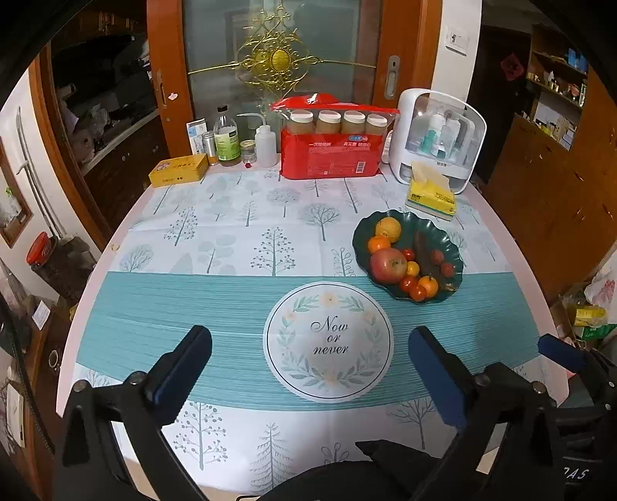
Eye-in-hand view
Prompt: Looking from the camera, how much further away is point (x=132, y=163) than point (x=454, y=368)? In cm, please. A rough figure will do.
Response: 121 cm behind.

Prompt: Between point (x=394, y=135) and point (x=168, y=236), which is further from where the shot was taken?
Response: Point (x=394, y=135) is further away.

Prompt: depth check: point (x=263, y=150) beyond point (x=156, y=109)? Yes or no?
Response: No.

